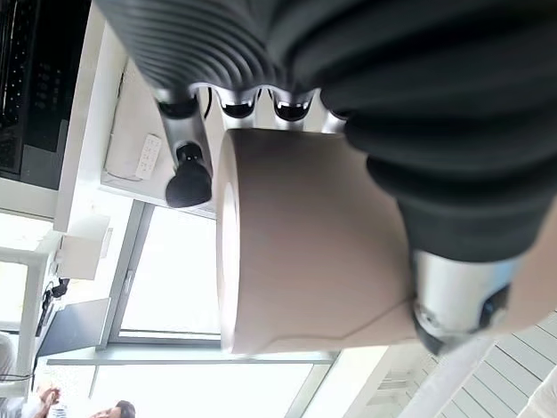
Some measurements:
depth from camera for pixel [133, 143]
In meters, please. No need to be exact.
It's roughly 1.33 meters from the lens.

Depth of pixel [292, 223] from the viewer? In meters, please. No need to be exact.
Maybe 0.09 meters.

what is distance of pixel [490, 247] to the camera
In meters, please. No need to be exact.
0.06 meters or so.

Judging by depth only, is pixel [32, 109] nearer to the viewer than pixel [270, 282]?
No

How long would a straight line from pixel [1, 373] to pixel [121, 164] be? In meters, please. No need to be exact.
About 1.01 meters, straight-line.

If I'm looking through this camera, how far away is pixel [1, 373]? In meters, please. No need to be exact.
1.11 meters.

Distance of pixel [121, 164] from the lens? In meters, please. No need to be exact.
It's 1.35 meters away.

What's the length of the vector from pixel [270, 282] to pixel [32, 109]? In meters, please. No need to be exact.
Somewhere around 0.98 meters.

